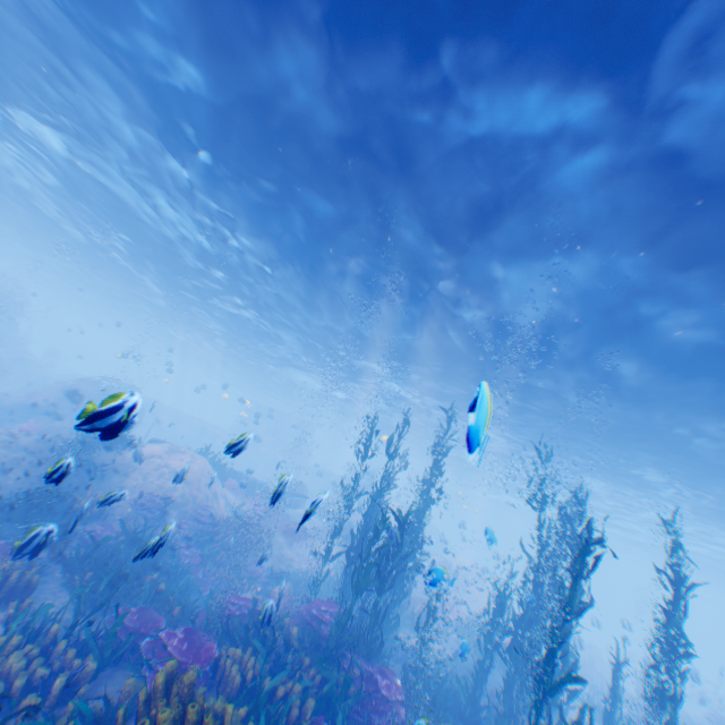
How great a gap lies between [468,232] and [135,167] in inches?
520

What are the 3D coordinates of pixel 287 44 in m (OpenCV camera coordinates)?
(-1.65, -6.94, 7.92)

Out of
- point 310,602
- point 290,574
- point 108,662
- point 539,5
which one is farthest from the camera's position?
point 290,574

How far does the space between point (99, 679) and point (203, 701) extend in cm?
357

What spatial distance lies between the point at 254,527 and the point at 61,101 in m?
19.6

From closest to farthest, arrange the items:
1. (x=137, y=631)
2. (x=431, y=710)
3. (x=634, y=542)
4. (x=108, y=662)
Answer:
(x=108, y=662), (x=137, y=631), (x=431, y=710), (x=634, y=542)

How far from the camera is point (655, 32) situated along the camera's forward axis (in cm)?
561

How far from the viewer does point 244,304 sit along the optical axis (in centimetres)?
2311

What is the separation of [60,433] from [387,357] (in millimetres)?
18959

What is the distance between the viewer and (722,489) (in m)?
19.8

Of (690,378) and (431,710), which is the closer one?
(431,710)

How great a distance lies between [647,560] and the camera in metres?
50.6

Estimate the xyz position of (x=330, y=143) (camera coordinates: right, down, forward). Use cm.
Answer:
(-87, -590, 975)

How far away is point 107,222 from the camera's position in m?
20.1

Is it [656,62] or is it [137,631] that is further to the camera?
[137,631]

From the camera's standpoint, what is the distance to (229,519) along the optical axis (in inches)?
655

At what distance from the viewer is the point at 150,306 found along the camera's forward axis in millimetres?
33031

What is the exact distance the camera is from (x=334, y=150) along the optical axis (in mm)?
9891

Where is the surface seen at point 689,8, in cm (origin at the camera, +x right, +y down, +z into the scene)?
(475, -514, 527)

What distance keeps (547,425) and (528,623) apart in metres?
13.0

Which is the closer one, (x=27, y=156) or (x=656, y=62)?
(x=656, y=62)

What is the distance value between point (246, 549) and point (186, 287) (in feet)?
56.6

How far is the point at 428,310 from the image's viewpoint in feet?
50.1
